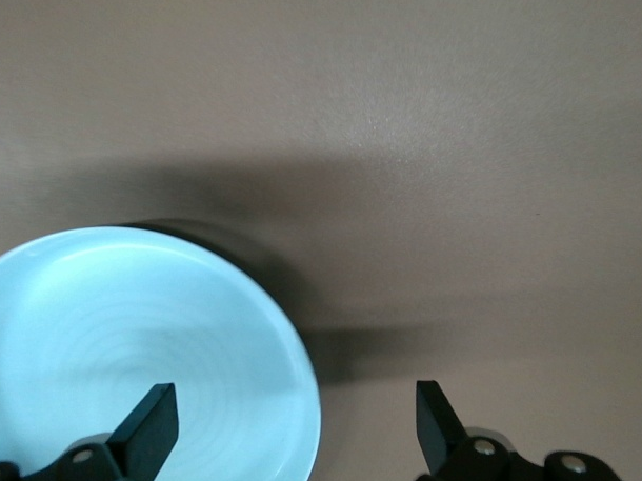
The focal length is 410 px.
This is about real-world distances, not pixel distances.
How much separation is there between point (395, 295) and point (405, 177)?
0.057 metres

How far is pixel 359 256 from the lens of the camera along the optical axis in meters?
0.195

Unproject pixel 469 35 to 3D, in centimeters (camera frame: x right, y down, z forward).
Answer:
(6.5, -8.9, 17.6)

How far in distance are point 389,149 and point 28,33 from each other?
0.167 m

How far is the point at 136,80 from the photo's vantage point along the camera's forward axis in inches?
7.16

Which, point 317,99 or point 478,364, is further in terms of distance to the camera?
point 478,364

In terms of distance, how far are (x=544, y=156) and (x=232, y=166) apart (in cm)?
14.4

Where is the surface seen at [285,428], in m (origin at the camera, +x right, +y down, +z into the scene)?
(-0.018, 0.098, 0.211)

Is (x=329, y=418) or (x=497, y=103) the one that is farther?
(x=329, y=418)

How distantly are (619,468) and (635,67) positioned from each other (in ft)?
0.666

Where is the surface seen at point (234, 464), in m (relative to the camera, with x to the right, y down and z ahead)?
(-0.046, 0.120, 0.217)

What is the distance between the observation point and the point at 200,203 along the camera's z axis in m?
0.192

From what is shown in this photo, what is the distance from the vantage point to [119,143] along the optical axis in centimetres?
18.7

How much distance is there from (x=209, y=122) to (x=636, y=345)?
235 mm

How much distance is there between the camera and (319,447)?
0.707ft

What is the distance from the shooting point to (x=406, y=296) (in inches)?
7.82

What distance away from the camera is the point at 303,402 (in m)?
0.203

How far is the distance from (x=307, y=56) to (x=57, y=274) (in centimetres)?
15.8

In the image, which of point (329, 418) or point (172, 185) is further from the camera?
point (329, 418)

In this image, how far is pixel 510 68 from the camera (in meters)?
0.178

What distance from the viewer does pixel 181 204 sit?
19.3cm
